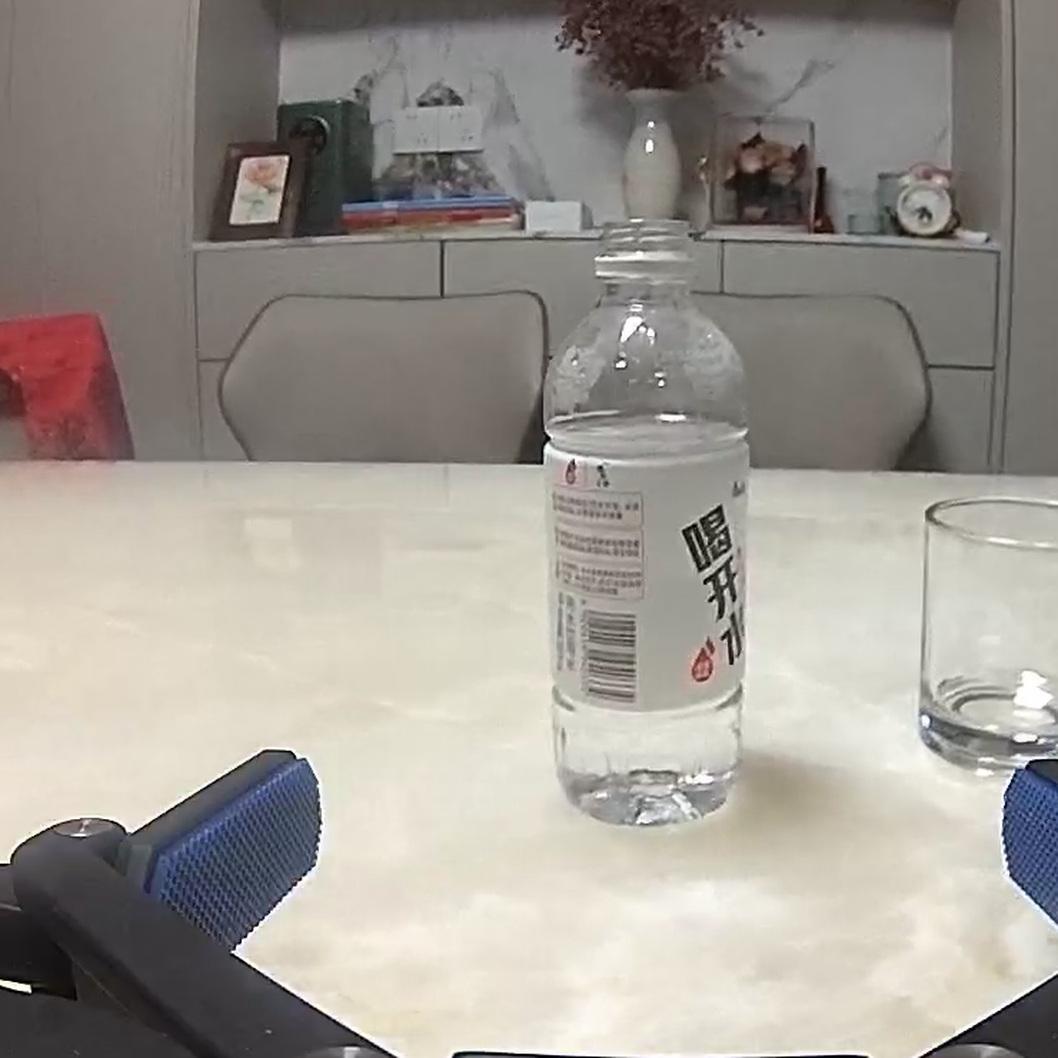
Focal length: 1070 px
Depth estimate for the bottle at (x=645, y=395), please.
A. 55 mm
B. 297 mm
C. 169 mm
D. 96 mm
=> B. 297 mm
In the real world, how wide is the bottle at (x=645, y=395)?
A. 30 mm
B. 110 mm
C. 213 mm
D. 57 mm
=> D. 57 mm
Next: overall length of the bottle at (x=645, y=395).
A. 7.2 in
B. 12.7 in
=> A. 7.2 in
